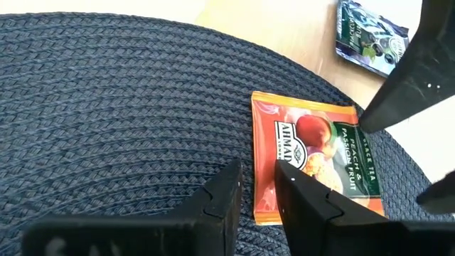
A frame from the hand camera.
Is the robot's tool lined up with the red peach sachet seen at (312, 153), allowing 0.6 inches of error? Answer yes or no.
no
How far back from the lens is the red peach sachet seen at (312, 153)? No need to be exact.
Estimated at 5 inches.
